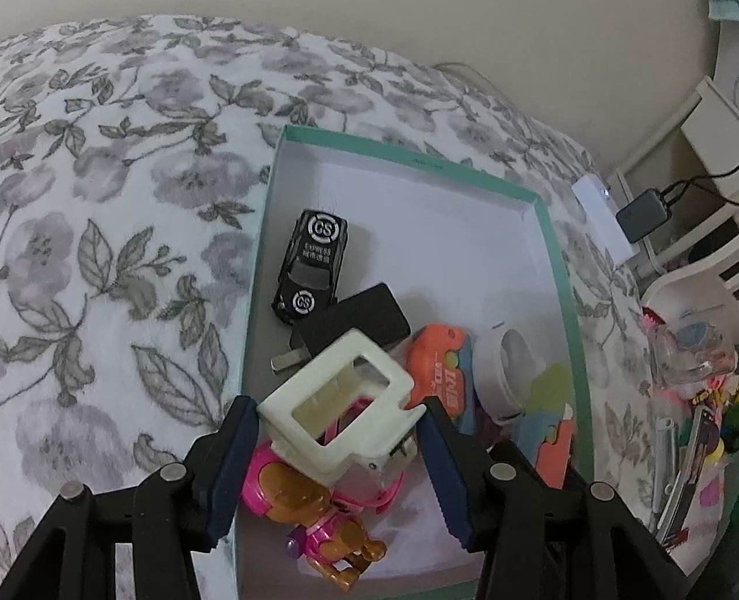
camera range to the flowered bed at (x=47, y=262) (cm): 15.9
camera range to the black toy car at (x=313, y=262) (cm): 18.7
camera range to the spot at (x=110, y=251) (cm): 17.9
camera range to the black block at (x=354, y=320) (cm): 16.8
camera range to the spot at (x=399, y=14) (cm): 35.3
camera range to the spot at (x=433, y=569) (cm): 16.5
